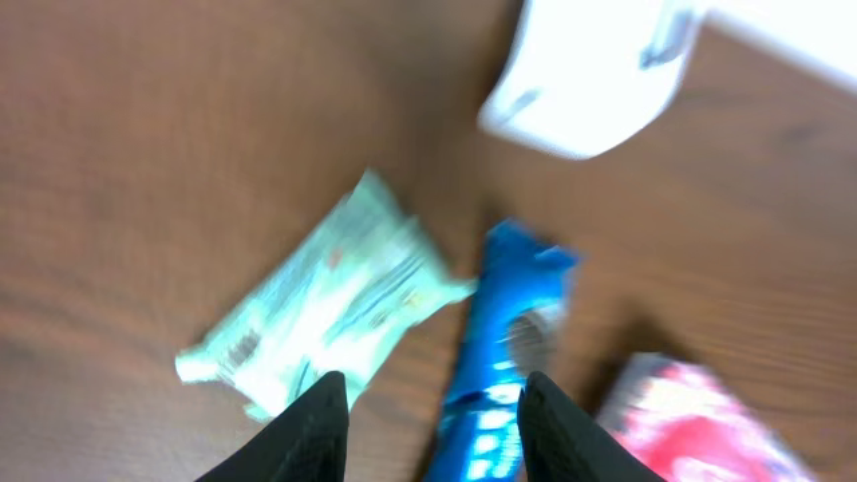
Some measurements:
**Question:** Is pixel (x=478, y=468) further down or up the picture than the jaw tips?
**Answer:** In the picture, pixel (x=478, y=468) appears further down.

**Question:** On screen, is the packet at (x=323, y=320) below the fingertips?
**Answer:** No.

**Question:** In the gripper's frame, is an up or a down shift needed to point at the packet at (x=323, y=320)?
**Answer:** For pointing at the packet at (x=323, y=320), the required vertical shift in the tool frame is down.

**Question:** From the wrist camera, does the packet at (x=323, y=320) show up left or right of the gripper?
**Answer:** Relative to the end effector, the packet at (x=323, y=320) falls on the left.

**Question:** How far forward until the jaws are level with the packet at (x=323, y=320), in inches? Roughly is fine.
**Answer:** Ignoring sideways offset, the packet at (x=323, y=320) is ahead of the fingertips along the gripper's axis by 3 inches.

